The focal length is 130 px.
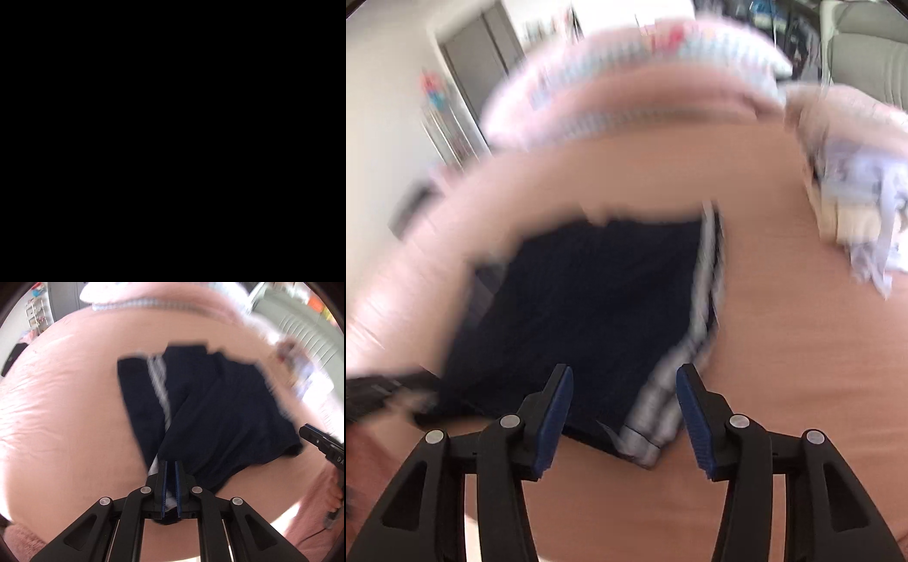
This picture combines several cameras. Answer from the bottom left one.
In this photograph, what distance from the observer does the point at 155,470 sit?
10.0 cm

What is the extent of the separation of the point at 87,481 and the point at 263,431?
0.183m

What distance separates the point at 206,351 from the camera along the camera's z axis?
167 mm

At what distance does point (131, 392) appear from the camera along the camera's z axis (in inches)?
5.22

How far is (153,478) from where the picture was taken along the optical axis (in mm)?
87

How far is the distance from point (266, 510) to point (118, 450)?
158 millimetres

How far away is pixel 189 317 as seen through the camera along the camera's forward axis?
23.4cm

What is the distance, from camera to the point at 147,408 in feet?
0.407

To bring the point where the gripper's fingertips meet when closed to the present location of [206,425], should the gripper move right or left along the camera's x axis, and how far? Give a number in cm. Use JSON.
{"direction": "right", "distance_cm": 3.3}

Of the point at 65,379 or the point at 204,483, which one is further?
the point at 65,379

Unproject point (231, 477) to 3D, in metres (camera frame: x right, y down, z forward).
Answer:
(0.055, 0.044, 0.105)

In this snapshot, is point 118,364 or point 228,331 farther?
point 228,331

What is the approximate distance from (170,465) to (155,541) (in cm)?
7.0

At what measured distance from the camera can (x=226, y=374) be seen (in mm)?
149

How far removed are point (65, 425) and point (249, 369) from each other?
10.21 inches

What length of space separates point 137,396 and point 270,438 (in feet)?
0.493

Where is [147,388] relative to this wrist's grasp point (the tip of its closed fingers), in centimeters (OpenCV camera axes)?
(-2.4, -7.8, 0.4)

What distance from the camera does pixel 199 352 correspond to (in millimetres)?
165

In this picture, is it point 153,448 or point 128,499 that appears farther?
point 153,448

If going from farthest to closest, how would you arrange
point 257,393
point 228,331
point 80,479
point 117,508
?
point 228,331 → point 257,393 → point 80,479 → point 117,508

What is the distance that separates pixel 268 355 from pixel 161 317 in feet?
0.841

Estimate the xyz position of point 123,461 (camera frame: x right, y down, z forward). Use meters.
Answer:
(-0.041, 0.028, 0.107)

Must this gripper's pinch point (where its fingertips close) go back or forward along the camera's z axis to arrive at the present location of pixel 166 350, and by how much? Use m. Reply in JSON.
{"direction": "forward", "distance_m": 0.032}

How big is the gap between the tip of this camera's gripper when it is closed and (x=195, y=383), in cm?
9.1

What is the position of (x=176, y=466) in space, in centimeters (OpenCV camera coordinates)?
(0.4, 2.7, 9.6)

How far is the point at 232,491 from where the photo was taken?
0.100 metres

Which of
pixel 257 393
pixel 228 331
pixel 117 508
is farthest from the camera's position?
pixel 228 331
